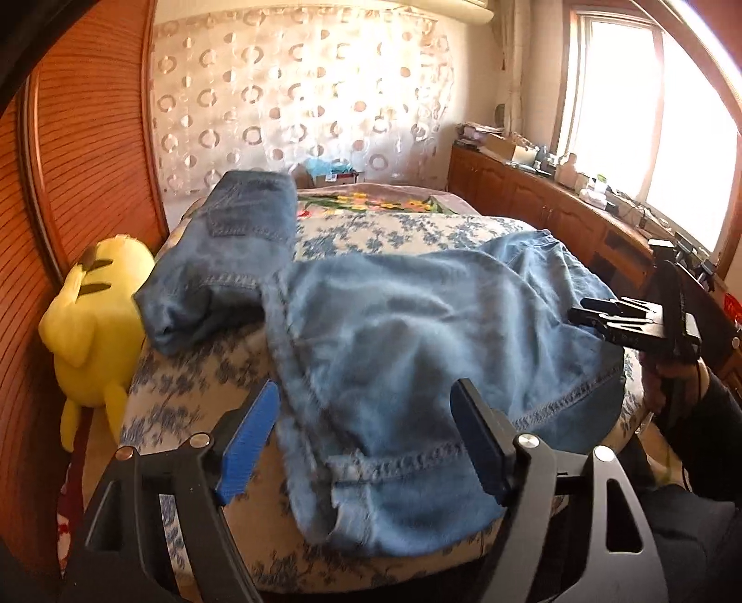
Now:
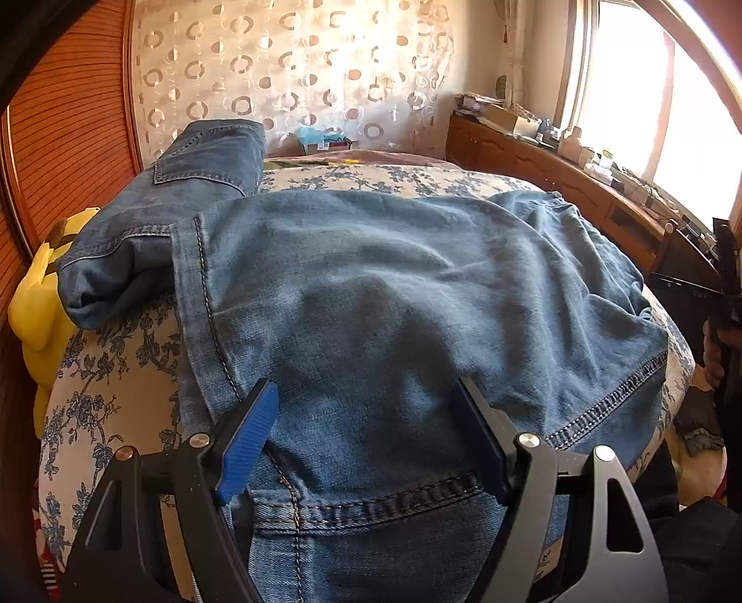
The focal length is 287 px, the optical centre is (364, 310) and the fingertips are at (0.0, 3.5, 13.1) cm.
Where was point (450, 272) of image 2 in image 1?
[451, 315]
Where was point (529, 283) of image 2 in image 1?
[509, 318]
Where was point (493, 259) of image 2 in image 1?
[483, 301]
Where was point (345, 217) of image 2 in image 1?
[376, 276]
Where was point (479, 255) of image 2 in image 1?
[472, 299]
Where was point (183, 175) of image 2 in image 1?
[239, 229]
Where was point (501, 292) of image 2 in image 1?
[487, 325]
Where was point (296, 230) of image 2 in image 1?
[345, 286]
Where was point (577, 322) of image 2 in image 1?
[544, 346]
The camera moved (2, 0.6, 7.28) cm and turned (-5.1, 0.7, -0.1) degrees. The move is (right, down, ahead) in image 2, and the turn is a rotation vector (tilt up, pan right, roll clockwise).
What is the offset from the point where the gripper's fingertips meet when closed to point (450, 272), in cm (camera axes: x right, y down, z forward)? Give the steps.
Match in image 1: (451, 315)
Lens distortion: too large to triangulate
Depth by eye ≈ 16.3 cm
Right of the camera ≈ 5.1 cm
Down from the camera ≈ -2.3 cm
Offset = (right, down, depth) - fingertips = (5.1, -2.3, 16.3) - (0.0, 3.5, 13.1) = (5.1, -5.8, 3.2) cm
Between the fingers? no
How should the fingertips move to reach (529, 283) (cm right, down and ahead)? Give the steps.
Match in image 1: (509, 318)
Lens distortion: too large to triangulate
Depth by eye ≈ 15.4 cm
Right of the camera ≈ 10.1 cm
Down from the camera ≈ -1.7 cm
Offset = (right, down, depth) - fingertips = (10.1, -1.7, 15.4) - (0.0, 3.5, 13.1) = (10.1, -5.2, 2.3) cm
Between the fingers? no
